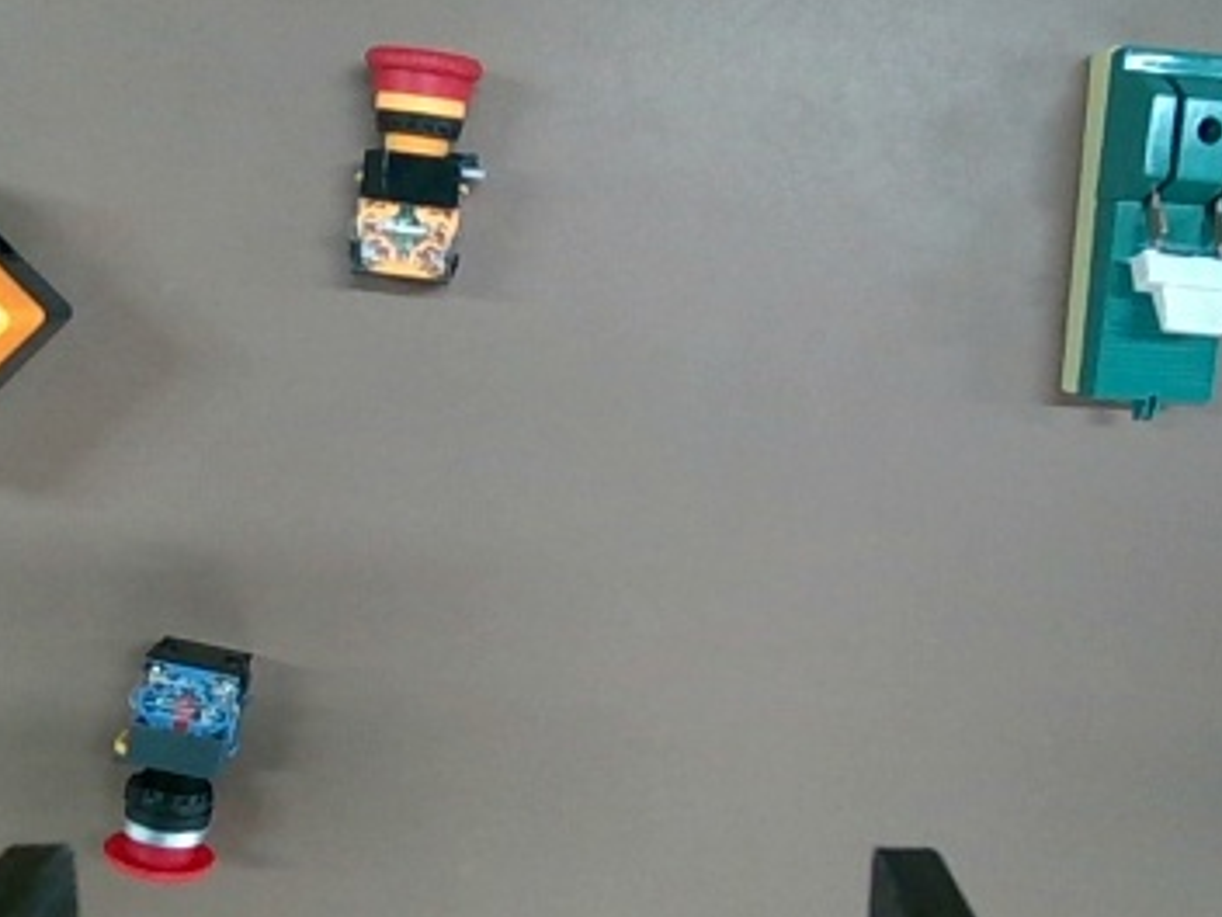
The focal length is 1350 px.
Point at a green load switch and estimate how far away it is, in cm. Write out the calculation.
Pixel: (1175, 119)
Edges: (1150, 416), (1185, 52)
Size in pixels = sqrt((1185 - 1150)^2 + (416 - 52)^2) = 366 px
Real size: about 12.3 cm
Depth = focal length * real size / size in pixels = 1350 * 12.3 / 366 = 45.4 cm
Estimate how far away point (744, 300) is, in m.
0.475
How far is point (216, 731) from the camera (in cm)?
45.5
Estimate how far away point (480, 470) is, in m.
0.477
